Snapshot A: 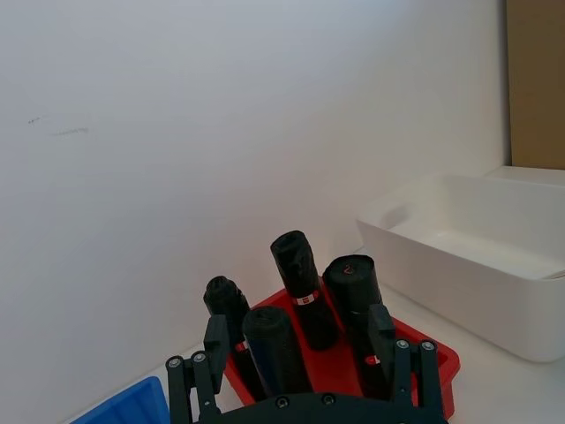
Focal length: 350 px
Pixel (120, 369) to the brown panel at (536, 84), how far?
Just about 936 millimeters.
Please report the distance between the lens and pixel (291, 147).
The depth is 560 millimeters.
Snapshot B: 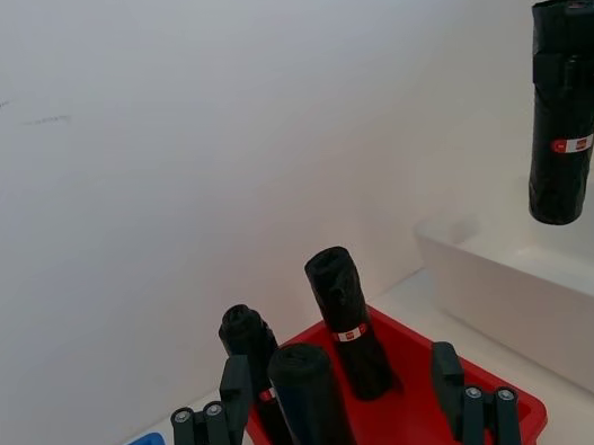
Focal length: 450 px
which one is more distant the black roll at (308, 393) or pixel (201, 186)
Pixel (201, 186) is the more distant one.
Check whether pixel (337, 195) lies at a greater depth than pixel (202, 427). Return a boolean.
True
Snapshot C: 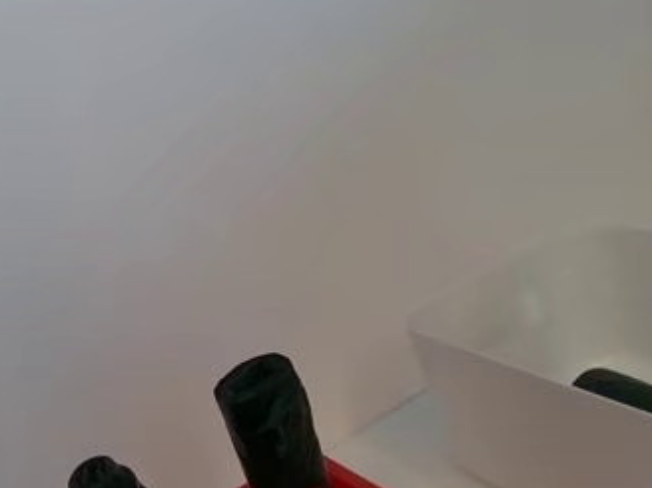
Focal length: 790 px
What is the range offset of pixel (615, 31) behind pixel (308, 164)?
Looks like 170 millimeters.
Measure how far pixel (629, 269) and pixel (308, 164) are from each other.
Estimated: 248 millimeters.
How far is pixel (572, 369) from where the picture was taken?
Roughly 630 millimeters.
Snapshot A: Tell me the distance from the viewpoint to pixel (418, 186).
Close to 596 millimeters.
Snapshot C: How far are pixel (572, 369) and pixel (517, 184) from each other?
Estimated: 171 millimeters.
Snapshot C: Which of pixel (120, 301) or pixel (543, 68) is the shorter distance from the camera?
Looks like pixel (120, 301).
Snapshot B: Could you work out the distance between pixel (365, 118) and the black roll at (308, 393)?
Approximately 390 millimeters.
